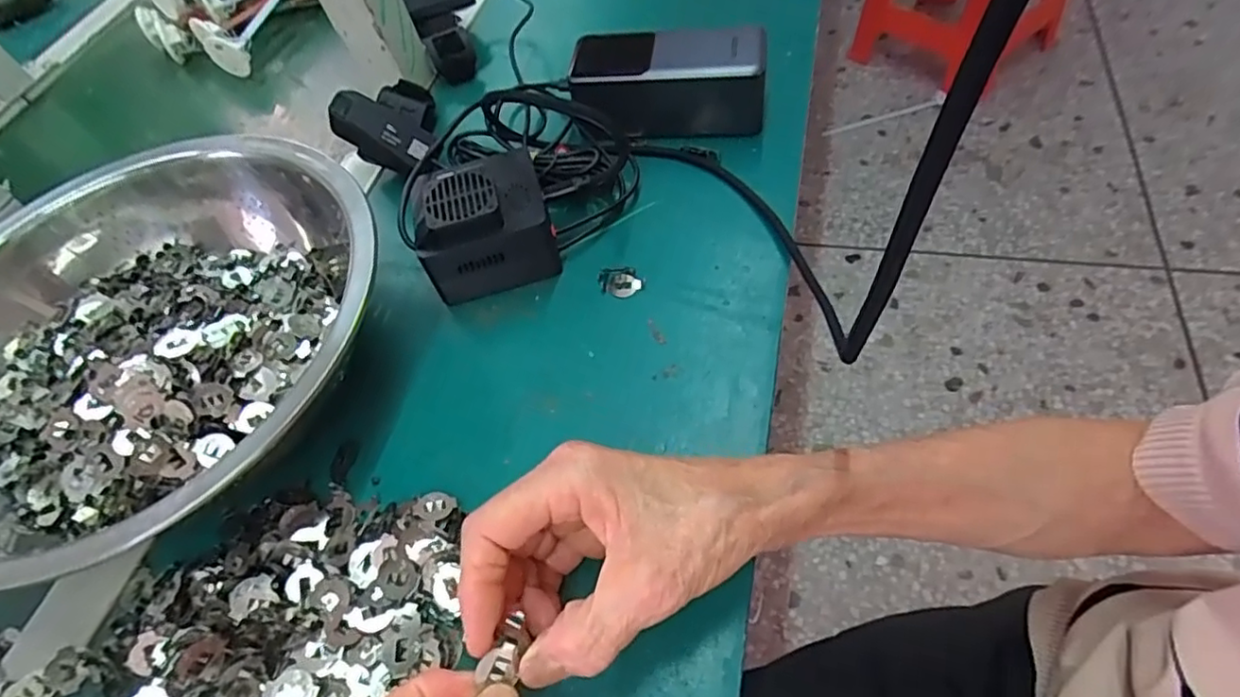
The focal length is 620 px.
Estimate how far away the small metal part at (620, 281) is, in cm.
37.1
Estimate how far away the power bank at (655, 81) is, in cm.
42.3
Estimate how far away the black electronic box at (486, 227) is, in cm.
37.8
